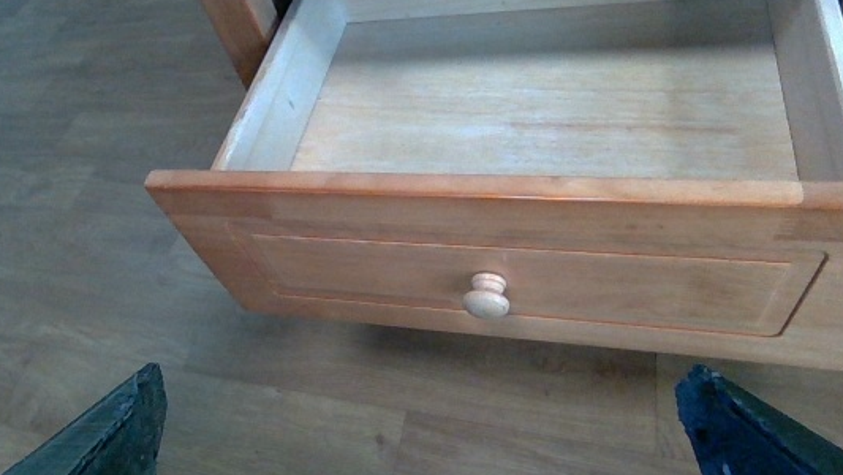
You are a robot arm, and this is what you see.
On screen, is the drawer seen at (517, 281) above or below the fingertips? above
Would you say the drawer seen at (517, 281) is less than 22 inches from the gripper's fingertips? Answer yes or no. yes
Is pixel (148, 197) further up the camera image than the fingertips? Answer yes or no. yes
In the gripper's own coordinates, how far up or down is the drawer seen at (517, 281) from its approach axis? down by 4.6 inches
